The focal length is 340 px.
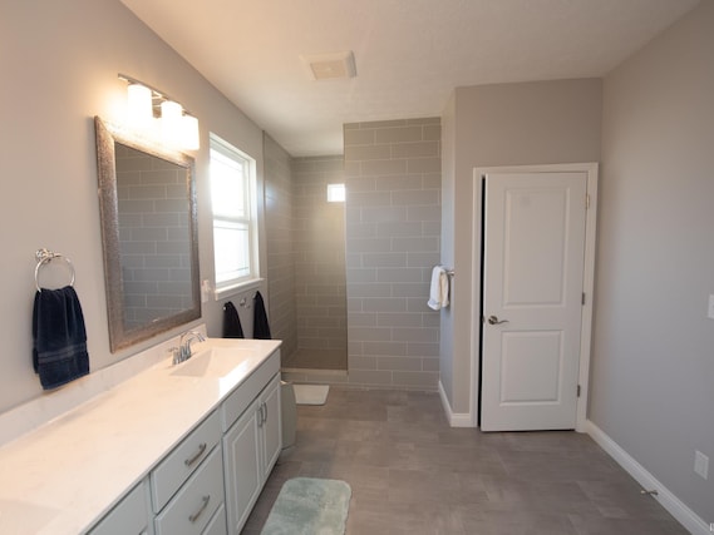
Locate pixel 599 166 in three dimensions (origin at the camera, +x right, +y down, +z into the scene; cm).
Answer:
(172, -73, 256)

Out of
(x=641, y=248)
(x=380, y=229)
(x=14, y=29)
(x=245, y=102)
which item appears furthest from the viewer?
(x=380, y=229)

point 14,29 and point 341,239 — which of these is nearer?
point 14,29

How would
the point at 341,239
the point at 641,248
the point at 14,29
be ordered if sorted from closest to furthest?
1. the point at 14,29
2. the point at 641,248
3. the point at 341,239

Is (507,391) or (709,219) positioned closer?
(709,219)

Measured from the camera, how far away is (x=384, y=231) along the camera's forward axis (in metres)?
3.40

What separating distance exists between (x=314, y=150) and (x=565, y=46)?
8.92 feet

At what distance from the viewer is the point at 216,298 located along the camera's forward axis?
2.40 meters

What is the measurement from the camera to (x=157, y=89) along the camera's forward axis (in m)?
1.80

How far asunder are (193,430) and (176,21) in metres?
1.94

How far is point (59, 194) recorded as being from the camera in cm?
127

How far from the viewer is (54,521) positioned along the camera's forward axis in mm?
774

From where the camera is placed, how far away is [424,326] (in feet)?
11.3

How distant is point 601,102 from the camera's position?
2543mm

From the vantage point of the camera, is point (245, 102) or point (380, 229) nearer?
point (245, 102)

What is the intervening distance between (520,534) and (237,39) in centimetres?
301

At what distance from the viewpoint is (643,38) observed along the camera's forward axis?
205cm

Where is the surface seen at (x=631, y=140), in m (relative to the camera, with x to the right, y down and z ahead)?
(1.72, -0.80, 2.27)

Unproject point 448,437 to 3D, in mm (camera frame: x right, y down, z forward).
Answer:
(688, 1301, 2662)

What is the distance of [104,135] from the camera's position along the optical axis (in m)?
1.45

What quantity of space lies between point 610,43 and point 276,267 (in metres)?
3.19

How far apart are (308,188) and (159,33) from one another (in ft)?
8.85

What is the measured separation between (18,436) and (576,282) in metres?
3.19
